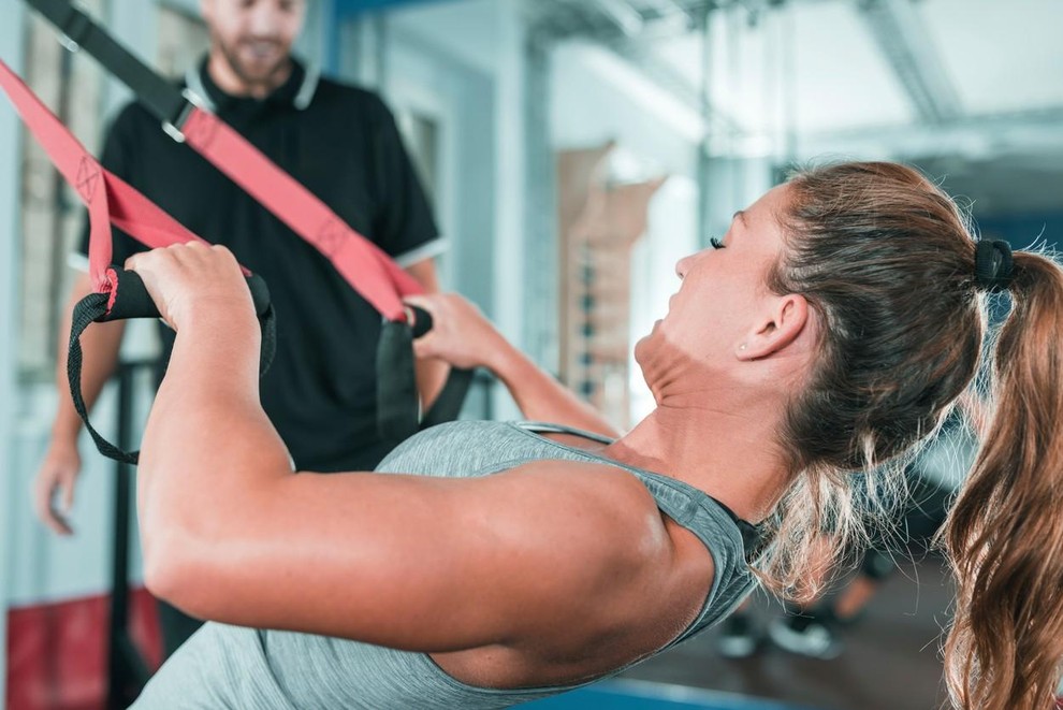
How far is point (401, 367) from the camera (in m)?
1.09
